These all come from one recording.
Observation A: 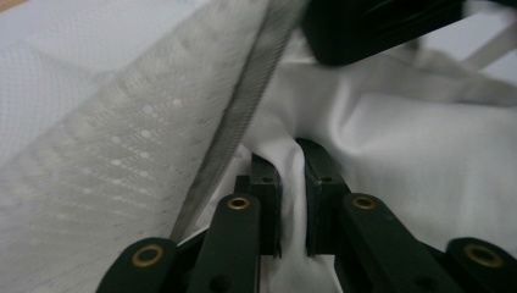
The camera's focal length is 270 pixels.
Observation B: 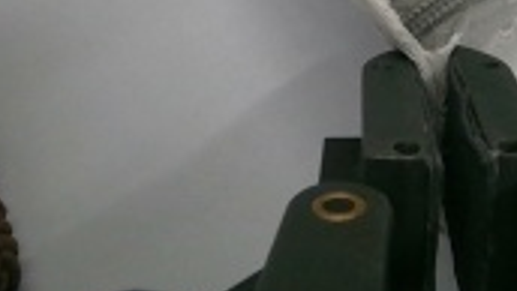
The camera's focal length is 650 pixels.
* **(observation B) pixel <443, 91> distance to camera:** 8.8 centimeters
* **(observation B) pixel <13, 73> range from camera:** 12.2 centimeters
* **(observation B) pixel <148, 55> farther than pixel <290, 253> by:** 6.8 centimeters
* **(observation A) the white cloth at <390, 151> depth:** 11.6 centimeters
